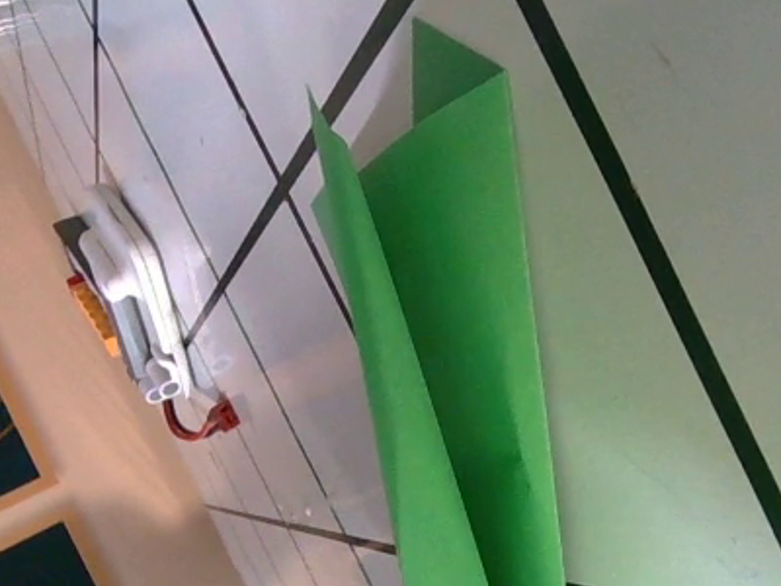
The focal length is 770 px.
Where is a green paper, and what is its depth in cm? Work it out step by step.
Location: (422, 225)
Opposite edges: (360, 349), (534, 329)
Span in the image = sqrt((534 - 360)**2 + (349 - 329)**2) = 175 px
Actual span ~ 2.8 cm
Distance = focal length * actual span / span in the image = 770 * 2.8 / 175 = 12.3 cm
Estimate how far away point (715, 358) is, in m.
0.088
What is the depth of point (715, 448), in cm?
9.5
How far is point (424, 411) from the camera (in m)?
0.126
